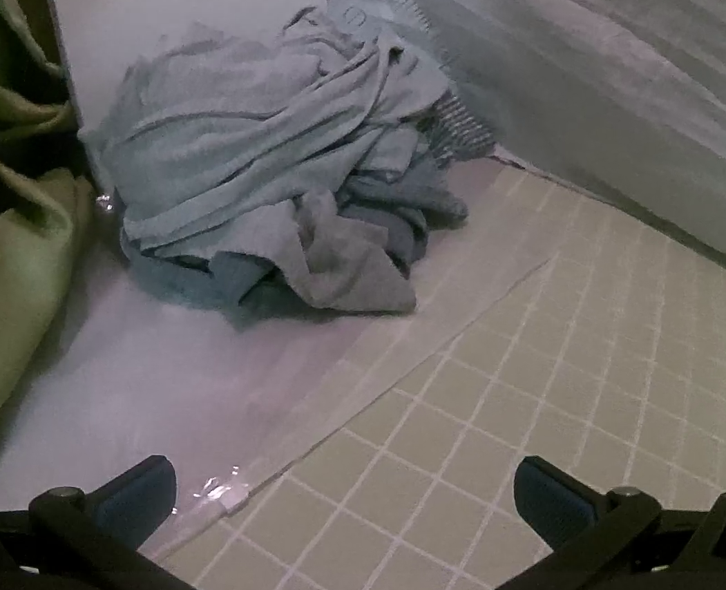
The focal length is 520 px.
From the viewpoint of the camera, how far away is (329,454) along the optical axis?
28.0 cm

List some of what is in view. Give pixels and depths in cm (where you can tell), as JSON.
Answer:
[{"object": "pale green checked mat", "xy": [588, 389], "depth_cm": 32.6}, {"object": "clear plastic sheet", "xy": [180, 383]}]

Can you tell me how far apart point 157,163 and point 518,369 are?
0.28 m

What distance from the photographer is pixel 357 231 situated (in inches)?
14.93

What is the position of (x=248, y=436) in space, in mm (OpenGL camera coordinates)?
(-65, -80, -284)

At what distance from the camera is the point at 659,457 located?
28.6cm

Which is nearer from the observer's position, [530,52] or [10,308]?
[10,308]

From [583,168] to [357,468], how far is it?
0.42 m

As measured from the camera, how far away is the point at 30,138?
35.2 centimetres

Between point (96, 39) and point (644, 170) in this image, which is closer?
point (96, 39)

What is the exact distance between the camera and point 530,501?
118 millimetres

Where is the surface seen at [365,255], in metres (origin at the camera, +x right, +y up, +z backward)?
(0.002, 0.028, -0.362)

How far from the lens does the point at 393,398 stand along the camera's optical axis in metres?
0.31

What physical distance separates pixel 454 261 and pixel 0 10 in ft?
1.34

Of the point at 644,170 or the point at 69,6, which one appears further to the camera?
the point at 644,170

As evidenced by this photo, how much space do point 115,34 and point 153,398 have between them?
31.8cm

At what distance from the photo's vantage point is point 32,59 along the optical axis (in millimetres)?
328

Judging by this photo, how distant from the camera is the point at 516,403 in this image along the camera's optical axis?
1.035 feet
